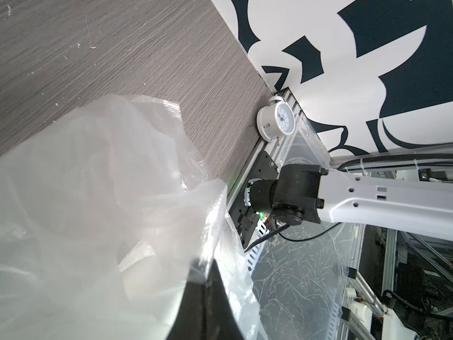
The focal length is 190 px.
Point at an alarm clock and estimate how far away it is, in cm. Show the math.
Location: (276, 121)
Opposite edges: (258, 131), (292, 112)
Size in pixels = √((292 − 258)² + (131 − 112)²) = 39 px
Actual size ≈ 9.1 cm
Depth = focal length × actual size / size in pixels = 190 × 9.1 / 39 = 44.3 cm
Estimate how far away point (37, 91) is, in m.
0.232
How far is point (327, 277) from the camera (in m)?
0.538
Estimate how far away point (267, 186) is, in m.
0.354
